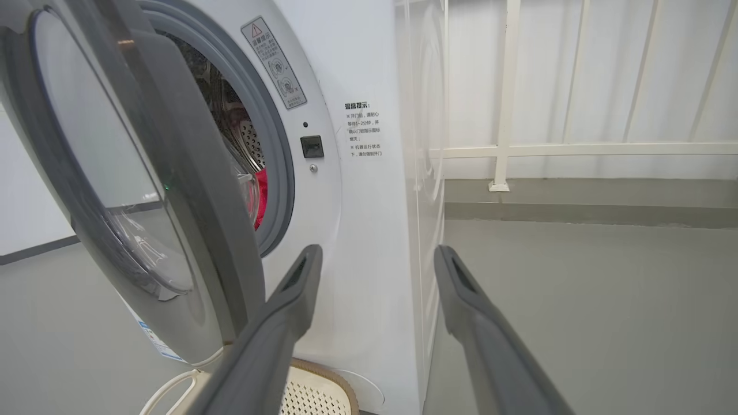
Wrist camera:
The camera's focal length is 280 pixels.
Q: What depth would a depth sensor at the camera report for pixel (394, 180)? (Unit: centimeters) Number only.
A: 25.0
Q: Estimate depth: pixel (665, 275). (Unit: centimeters) Number only.
A: 64.1
Q: Compute the depth of pixel (374, 328) in camera coordinates. (Unit: centimeters) Number only.
A: 34.3
Q: Is pixel (401, 22) further back in the scene than pixel (140, 86)?
A: Yes.
Q: Pixel (406, 159) is less than 51 cm from camera, true?
A: Yes.
Q: At what distance from the camera does pixel (648, 320) appear? (Unit: centimeters) Number only.
A: 54.1
Q: What's the as-the-crow-flies distance from pixel (394, 180) to pixel (665, 275)? (Unit: centimeters) Number only.
A: 82.2
